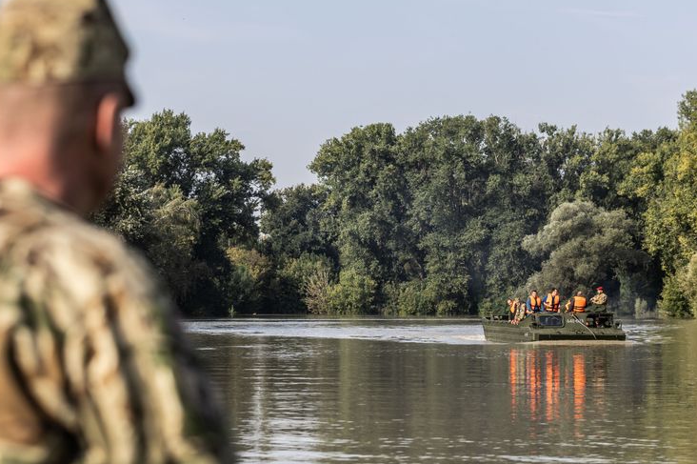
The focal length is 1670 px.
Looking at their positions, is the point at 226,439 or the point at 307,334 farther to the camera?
the point at 307,334

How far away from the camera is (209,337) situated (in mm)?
55996

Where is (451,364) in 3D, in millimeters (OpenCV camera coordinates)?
(2235, 2865, 36268)

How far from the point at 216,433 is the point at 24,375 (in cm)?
28

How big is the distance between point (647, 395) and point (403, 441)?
8.54 metres

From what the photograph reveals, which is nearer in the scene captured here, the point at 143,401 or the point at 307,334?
the point at 143,401

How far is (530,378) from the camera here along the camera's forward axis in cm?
3044

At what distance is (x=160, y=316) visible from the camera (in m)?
2.31

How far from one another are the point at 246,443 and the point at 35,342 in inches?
592

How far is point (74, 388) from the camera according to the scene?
2.28 meters

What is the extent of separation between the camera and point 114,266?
2313 mm

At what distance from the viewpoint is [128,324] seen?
2.29 metres

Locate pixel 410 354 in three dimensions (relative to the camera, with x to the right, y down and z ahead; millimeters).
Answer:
(1546, 3046, 41529)

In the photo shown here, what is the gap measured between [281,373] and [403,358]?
785cm

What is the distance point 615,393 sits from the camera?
2590cm

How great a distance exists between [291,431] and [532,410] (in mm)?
4937

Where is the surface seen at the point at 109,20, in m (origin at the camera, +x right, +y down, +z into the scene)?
(-0.37, -0.32, 2.56)

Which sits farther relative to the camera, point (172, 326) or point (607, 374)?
point (607, 374)

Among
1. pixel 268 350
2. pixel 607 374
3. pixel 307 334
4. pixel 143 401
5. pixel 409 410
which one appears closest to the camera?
pixel 143 401

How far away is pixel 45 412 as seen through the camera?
231 cm

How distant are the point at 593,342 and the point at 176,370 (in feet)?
150

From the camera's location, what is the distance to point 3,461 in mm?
2301

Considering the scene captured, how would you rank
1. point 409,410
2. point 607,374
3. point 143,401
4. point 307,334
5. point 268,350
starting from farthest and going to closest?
point 307,334, point 268,350, point 607,374, point 409,410, point 143,401
